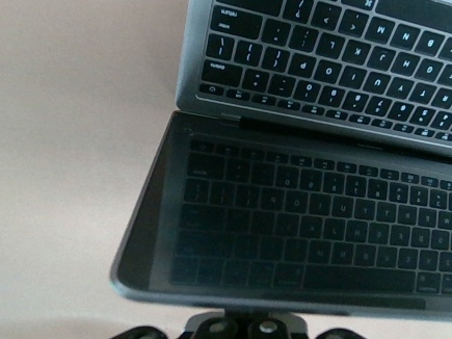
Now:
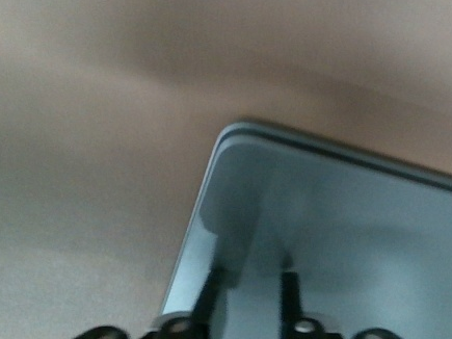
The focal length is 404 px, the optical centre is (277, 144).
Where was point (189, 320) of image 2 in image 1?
on the gripper
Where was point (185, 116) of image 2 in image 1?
out of view
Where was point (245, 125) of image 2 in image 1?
out of view
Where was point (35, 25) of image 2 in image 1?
out of view
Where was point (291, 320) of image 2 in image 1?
on the gripper
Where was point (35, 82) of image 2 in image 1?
out of view
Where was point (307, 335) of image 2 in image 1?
on the gripper
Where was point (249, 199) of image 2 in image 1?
out of view
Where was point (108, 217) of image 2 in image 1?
out of view
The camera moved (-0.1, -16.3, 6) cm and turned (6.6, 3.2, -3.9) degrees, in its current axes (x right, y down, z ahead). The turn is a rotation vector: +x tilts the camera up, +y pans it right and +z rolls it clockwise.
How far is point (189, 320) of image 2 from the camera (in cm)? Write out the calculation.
Match in image 1: it moves with the camera, so can't triangulate
Depth ≈ 12.0 cm
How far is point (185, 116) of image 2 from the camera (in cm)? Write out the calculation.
Match in image 1: out of view, so can't triangulate
Depth ≈ 13.7 cm
